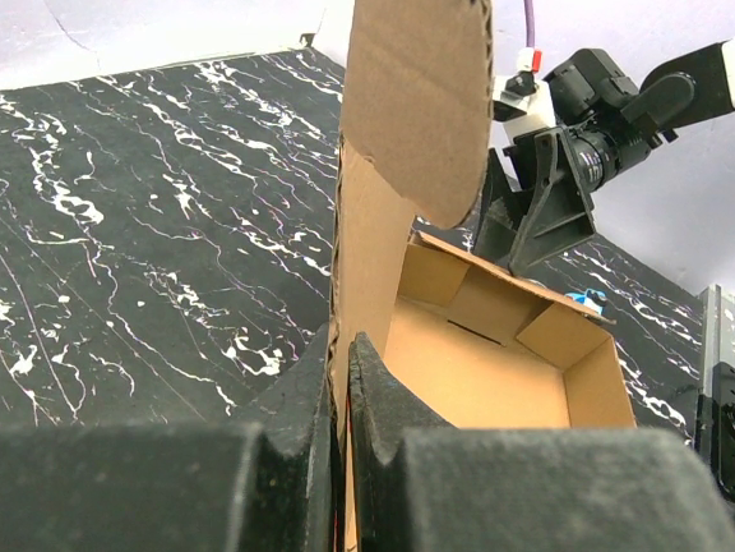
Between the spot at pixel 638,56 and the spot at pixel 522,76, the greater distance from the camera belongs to the spot at pixel 638,56.
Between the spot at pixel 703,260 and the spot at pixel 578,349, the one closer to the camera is the spot at pixel 578,349.
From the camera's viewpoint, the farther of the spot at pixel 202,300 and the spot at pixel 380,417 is the spot at pixel 202,300.
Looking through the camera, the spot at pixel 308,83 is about 72 centimetres away.
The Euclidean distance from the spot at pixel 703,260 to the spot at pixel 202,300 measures 69 centimetres.
